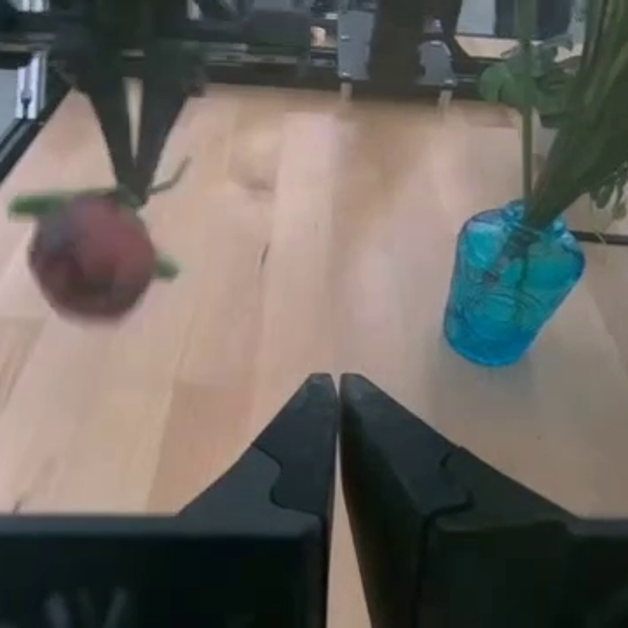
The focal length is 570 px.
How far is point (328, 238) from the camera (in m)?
0.435
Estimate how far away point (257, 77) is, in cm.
60.8
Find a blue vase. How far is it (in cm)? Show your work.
Location: (520, 264)
Edges: (457, 252), (551, 315)
Size in the image = √((551 - 457)² + (315 - 252)²) = 113 px
Physical size ≈ 6.4 cm
Distance = focal length × physical size / size in the image = 570 × 6.4 / 113 = 32.3 cm
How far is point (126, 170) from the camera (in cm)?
28.9
